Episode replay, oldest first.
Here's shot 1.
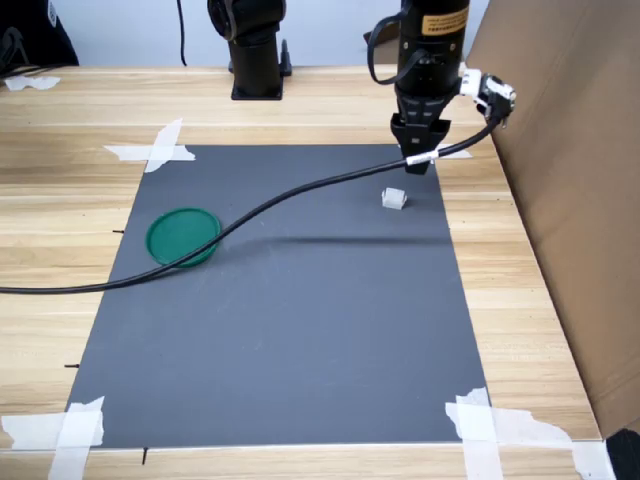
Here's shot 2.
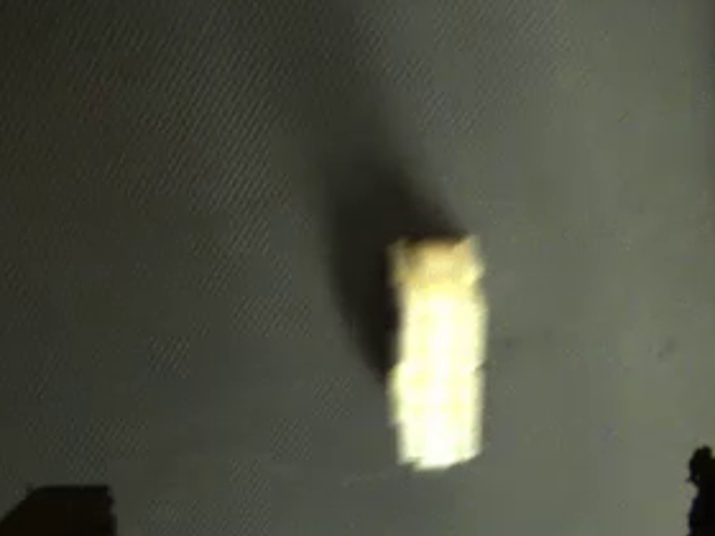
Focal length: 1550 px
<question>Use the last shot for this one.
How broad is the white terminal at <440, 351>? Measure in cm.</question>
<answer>1.4 centimeters</answer>
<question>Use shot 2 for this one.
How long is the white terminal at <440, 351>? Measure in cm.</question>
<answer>3.7 centimeters</answer>
